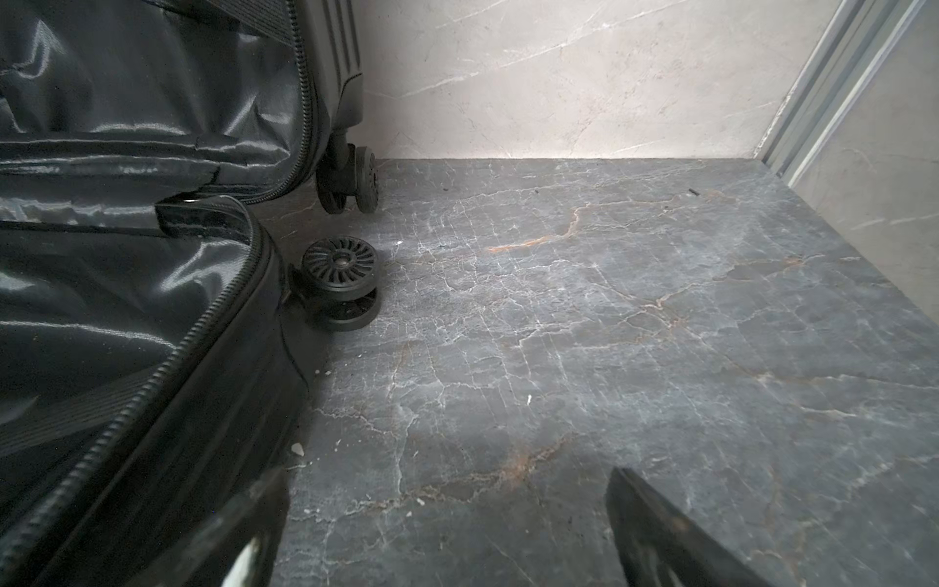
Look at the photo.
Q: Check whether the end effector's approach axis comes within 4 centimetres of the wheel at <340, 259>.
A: No.
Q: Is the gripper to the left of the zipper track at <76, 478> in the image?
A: No.
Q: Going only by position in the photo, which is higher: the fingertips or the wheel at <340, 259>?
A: The wheel at <340, 259>.
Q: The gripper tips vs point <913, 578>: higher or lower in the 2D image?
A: Higher.
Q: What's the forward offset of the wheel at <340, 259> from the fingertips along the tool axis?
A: About 15.0 centimetres.
